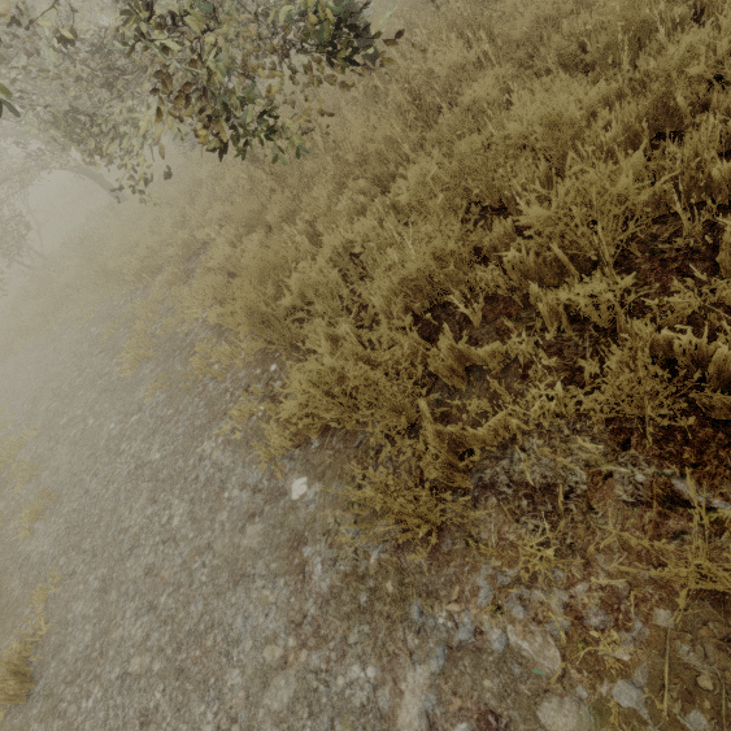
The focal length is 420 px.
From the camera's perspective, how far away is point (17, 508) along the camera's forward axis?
557 cm

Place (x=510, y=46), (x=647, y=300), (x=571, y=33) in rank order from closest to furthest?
(x=647, y=300)
(x=571, y=33)
(x=510, y=46)

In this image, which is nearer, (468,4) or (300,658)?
(300,658)

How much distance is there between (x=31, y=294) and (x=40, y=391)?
7576 millimetres

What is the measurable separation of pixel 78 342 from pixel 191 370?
5459mm

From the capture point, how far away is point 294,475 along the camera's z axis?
3054 millimetres

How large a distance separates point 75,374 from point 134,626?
233 inches

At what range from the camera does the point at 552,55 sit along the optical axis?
3.86 m

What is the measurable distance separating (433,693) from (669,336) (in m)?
1.91

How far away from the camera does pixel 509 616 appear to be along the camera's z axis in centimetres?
181

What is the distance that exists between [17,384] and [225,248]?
7380 millimetres

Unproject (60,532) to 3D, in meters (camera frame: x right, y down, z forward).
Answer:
(-3.19, 1.75, 4.55)

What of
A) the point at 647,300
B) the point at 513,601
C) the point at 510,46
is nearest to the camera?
the point at 513,601

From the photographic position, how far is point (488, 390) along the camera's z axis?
2.51m

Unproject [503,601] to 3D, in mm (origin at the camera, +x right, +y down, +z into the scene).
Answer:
(618, 1052, 1853)

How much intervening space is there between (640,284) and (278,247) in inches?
119

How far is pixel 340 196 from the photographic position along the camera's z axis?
15.8 ft

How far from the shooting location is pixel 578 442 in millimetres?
2029

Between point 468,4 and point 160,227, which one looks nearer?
point 468,4

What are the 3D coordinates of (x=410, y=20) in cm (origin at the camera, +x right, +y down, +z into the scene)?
(72, -537, 629)

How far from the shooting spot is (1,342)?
12.4m

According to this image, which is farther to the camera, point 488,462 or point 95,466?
point 95,466

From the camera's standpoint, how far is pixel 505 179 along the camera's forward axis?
306cm
